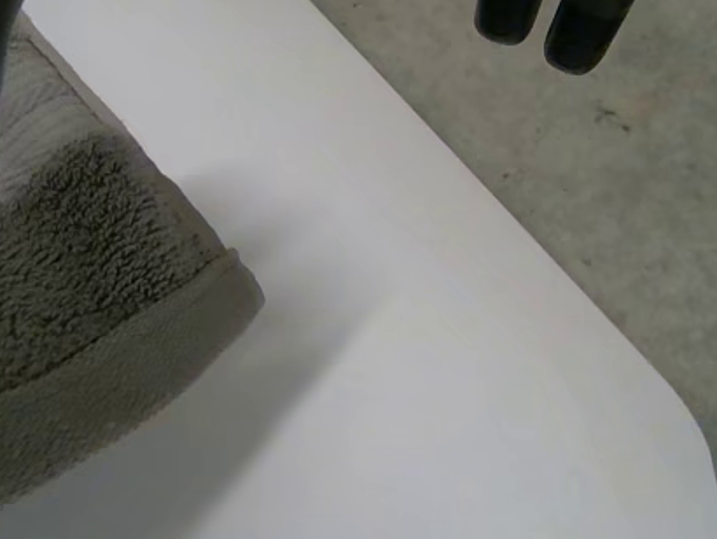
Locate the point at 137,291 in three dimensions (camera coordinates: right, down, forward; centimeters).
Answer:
(-5.4, 0.5, 16.5)

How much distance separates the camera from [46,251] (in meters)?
0.155

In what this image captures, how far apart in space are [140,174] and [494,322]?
26.4cm

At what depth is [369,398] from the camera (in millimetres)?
271

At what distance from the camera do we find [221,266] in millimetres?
187

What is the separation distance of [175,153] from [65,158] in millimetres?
126

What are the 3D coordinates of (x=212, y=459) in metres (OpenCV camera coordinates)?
(-0.043, 0.055, 0.203)

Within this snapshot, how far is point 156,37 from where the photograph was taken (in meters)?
0.347

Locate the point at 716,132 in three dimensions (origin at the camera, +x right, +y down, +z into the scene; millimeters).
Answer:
(260, -101, 514)

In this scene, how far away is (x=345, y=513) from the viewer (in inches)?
8.90

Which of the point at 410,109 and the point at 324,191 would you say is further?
the point at 410,109

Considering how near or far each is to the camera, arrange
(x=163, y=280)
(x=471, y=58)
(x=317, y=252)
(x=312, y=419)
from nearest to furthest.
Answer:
(x=163, y=280)
(x=312, y=419)
(x=317, y=252)
(x=471, y=58)

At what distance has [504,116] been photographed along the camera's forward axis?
560 mm

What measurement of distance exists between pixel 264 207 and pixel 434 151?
0.262 m

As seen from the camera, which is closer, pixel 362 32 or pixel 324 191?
pixel 324 191

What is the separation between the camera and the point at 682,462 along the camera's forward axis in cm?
48.8

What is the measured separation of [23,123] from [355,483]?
0.506ft

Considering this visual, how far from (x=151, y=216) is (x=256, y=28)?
0.311 metres

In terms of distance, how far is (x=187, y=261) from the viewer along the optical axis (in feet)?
0.587

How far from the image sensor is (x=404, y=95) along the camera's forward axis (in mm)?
578

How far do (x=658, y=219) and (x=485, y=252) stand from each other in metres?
0.167

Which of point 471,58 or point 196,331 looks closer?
point 196,331

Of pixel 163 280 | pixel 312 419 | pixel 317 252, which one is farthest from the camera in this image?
pixel 317 252
